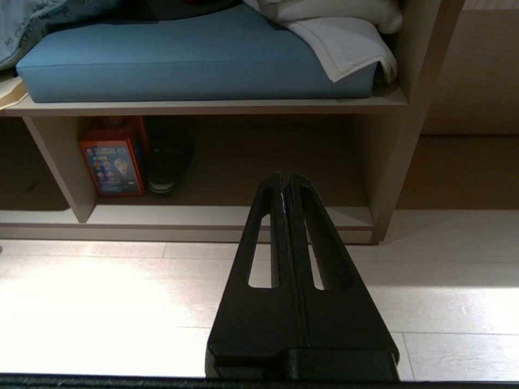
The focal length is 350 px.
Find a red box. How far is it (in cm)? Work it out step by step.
Pixel: (114, 146)
Edges: (85, 158), (146, 155)
Size in the image = sqrt((146 - 85)**2 + (158 - 155)**2) = 61 px
Physical size ~ 16.0 cm
Distance from the camera = focal length * physical size / size in the image = 350 * 16.0 / 61 = 91.8 cm
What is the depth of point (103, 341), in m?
0.80
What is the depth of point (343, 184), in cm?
103.3
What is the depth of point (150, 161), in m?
1.04
